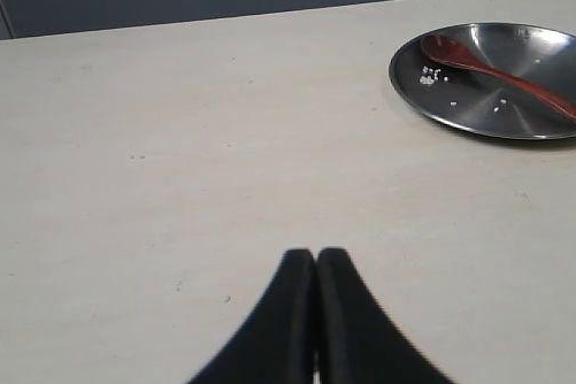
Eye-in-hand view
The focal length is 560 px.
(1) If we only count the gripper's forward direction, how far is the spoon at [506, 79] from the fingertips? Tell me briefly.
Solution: About 36.3 cm.
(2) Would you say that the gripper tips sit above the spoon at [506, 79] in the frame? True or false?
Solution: False.
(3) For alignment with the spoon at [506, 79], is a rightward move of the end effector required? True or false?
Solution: true
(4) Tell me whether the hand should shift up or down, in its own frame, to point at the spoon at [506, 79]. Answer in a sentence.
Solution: It's down.
